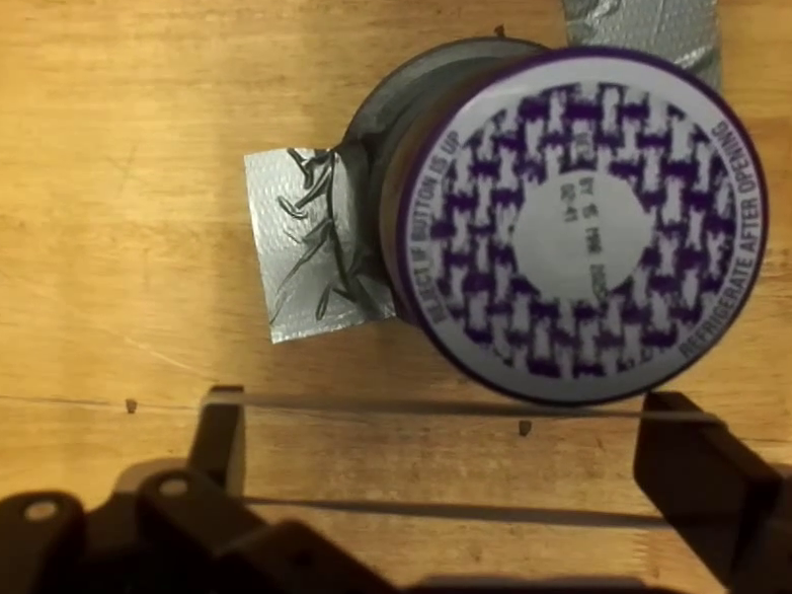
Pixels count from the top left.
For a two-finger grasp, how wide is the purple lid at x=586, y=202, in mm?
about 64 millimetres
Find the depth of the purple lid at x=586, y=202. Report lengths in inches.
about 5.2 inches
